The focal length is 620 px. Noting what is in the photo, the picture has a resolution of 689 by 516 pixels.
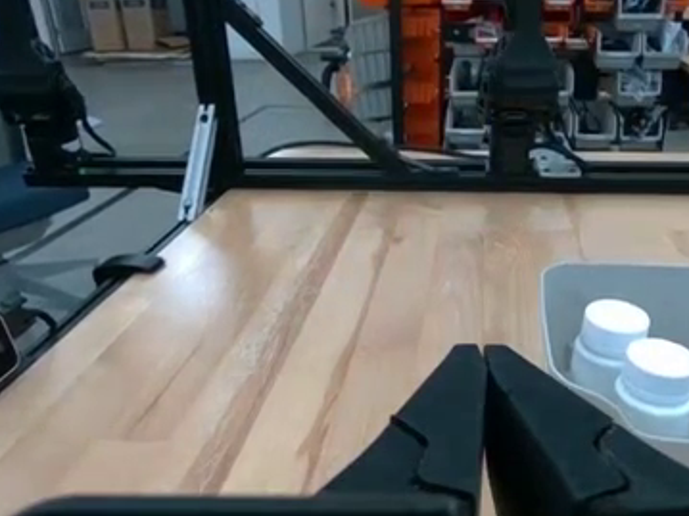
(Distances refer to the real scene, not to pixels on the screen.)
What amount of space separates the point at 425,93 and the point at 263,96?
147.5 centimetres

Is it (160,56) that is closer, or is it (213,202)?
(213,202)

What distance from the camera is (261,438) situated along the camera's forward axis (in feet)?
1.192

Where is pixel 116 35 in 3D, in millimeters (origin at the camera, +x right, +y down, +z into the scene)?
(-1633, -1610, 4704)

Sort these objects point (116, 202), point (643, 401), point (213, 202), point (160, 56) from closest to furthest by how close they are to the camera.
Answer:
point (643, 401) < point (213, 202) < point (116, 202) < point (160, 56)

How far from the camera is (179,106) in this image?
3.476 meters

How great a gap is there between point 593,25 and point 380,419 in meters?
1.857

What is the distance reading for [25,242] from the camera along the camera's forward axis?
6.112ft

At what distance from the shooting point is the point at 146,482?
0.339 m

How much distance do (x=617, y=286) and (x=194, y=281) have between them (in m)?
0.345

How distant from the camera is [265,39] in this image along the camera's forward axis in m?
0.695

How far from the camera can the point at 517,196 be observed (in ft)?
2.265

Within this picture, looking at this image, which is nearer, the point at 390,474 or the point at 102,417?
the point at 390,474

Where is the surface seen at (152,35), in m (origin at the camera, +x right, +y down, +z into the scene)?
(-1.372, -1.613, 4.685)

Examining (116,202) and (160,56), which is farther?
(160,56)

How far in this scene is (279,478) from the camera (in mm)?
333

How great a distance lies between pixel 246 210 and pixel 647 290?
0.447 metres

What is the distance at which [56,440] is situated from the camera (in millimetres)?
376

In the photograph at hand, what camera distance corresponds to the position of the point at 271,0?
15.226ft

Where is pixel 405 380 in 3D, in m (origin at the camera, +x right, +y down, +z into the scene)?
(0.041, 0.079, 0.401)

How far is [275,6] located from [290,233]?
445.0 cm

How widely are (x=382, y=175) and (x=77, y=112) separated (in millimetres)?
368

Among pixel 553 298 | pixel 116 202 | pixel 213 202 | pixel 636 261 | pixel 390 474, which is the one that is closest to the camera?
pixel 390 474
